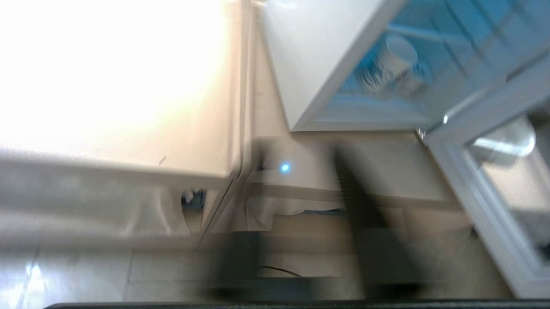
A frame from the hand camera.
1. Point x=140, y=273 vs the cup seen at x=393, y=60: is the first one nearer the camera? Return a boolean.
false
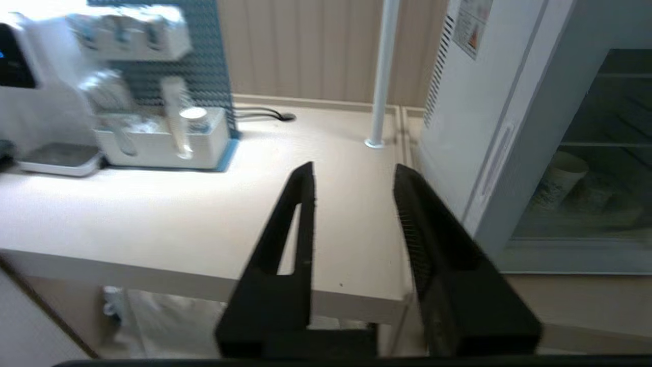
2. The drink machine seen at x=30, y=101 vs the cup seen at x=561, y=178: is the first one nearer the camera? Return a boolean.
false
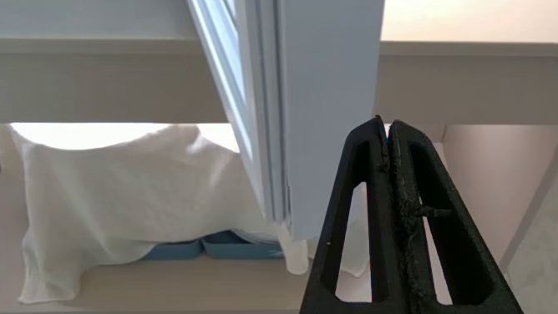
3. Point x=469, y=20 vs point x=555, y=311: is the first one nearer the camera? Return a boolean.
true
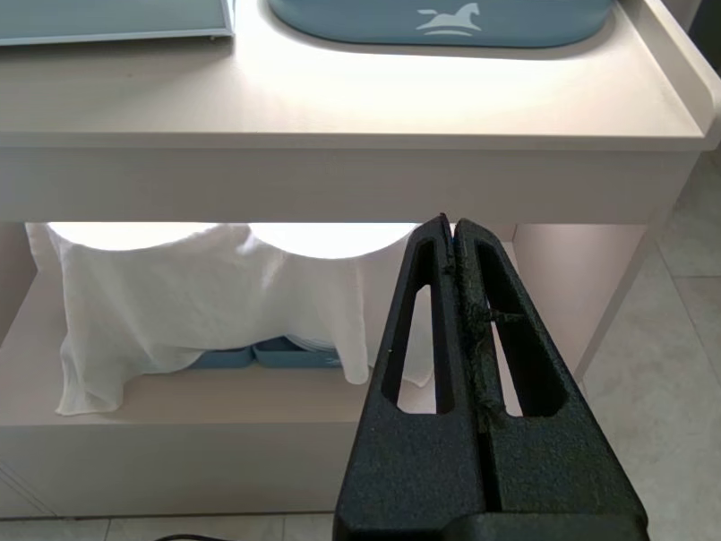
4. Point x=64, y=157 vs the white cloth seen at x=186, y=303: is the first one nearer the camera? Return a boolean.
true
